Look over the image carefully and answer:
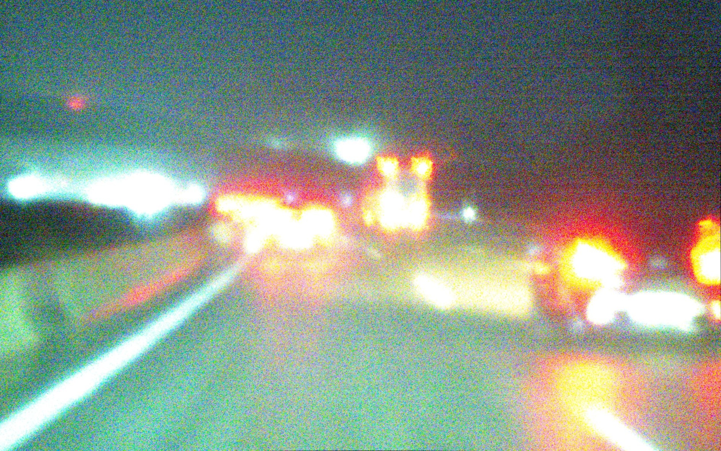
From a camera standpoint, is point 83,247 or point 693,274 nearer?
point 693,274

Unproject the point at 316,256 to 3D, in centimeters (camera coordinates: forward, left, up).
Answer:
(3554, 115, -97)

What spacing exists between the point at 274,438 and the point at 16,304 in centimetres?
585

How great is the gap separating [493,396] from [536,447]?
6.39 feet

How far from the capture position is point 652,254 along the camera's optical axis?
12.3m

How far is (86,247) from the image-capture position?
18.1 meters

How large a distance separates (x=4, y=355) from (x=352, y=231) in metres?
23.5

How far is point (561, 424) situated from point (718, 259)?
159 inches

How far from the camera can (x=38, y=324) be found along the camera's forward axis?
13.9m

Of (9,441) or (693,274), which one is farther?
(693,274)

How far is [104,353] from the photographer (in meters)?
12.2

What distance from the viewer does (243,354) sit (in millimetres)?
12864

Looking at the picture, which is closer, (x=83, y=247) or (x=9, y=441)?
(x=9, y=441)

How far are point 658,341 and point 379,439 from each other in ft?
15.5

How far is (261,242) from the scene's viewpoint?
1399 inches

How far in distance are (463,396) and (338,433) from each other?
5.99ft

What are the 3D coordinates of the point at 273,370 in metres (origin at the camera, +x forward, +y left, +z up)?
(11.51, 0.76, -1.33)

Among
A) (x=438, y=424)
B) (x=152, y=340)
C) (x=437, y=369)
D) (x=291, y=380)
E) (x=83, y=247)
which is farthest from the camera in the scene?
(x=83, y=247)

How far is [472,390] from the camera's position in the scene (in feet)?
34.0

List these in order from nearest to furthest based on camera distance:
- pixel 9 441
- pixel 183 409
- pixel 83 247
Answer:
pixel 9 441, pixel 183 409, pixel 83 247

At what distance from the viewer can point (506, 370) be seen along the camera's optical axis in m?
11.6

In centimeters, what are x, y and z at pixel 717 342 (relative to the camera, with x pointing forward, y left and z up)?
(1211, -339, -114)

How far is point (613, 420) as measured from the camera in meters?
8.87
